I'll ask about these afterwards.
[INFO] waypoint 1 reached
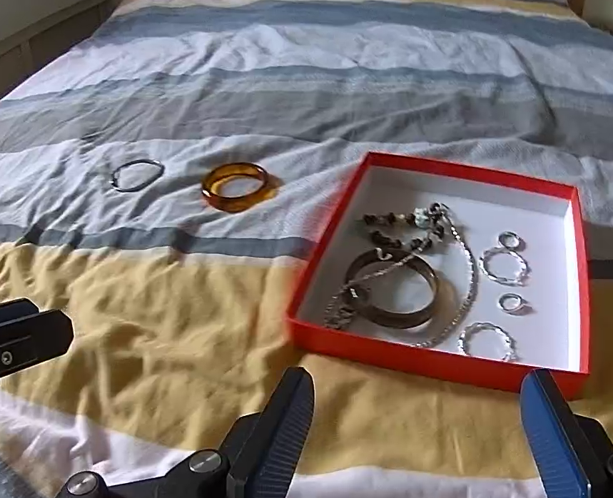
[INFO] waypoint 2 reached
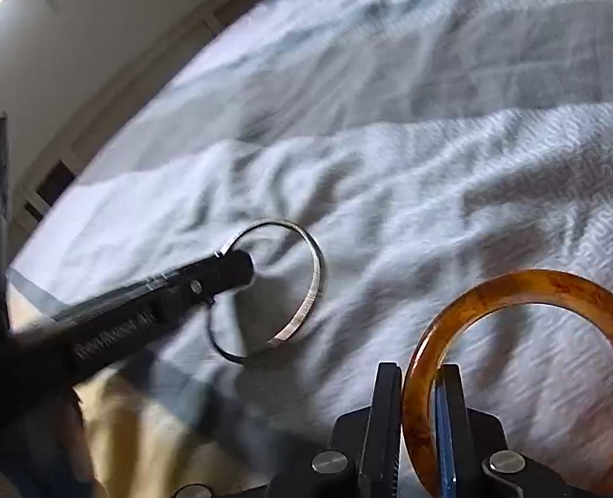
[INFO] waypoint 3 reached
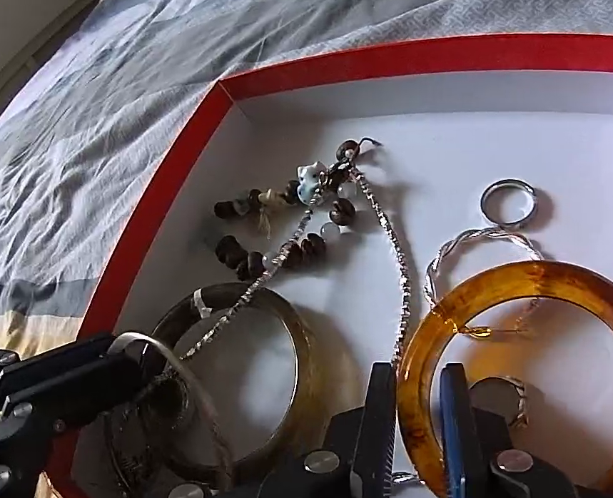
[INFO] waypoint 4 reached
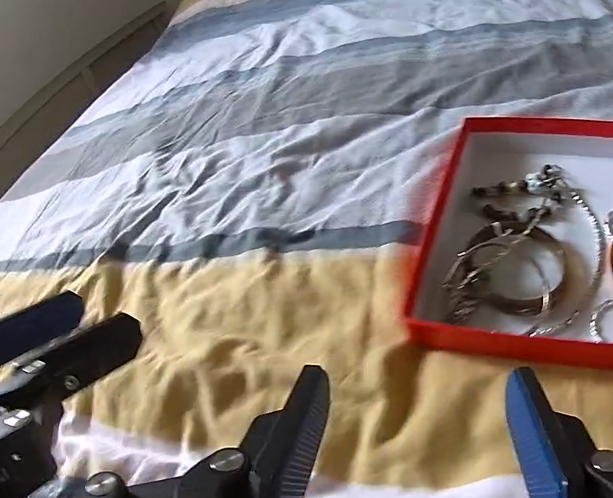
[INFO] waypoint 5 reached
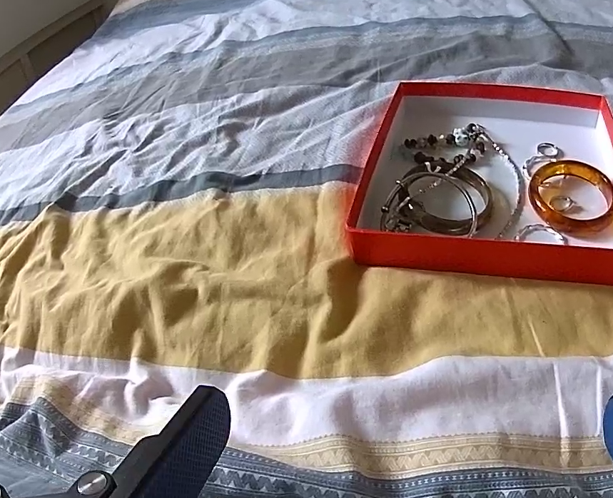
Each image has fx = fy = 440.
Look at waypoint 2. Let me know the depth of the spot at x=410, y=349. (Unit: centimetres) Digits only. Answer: 15.0
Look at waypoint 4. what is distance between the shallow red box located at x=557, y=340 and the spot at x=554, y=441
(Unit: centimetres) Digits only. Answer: 15.4
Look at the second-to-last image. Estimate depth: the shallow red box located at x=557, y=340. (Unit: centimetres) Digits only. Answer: 20.2
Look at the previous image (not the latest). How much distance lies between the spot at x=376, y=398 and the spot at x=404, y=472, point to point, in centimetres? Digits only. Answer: 4.9
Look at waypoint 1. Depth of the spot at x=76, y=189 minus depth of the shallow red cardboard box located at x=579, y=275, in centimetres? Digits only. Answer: 20.7
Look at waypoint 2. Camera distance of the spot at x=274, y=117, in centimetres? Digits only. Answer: 36.8
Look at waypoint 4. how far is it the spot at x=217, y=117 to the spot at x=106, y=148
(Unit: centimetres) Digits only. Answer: 26.4
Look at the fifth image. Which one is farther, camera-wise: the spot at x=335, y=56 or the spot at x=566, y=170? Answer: spot at x=335, y=56
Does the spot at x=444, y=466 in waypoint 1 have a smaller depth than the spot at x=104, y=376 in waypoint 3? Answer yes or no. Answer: no
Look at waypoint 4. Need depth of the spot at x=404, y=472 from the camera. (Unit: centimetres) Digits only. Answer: 21.2
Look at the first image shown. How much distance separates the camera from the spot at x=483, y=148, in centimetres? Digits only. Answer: 45.0
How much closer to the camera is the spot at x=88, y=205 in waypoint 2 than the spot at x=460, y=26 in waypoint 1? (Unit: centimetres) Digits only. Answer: 35.4
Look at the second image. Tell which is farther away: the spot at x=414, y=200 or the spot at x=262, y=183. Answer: spot at x=262, y=183
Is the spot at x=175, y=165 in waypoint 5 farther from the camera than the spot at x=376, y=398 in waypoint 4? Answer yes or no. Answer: yes
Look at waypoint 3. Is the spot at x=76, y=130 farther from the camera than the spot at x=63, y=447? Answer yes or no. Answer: yes
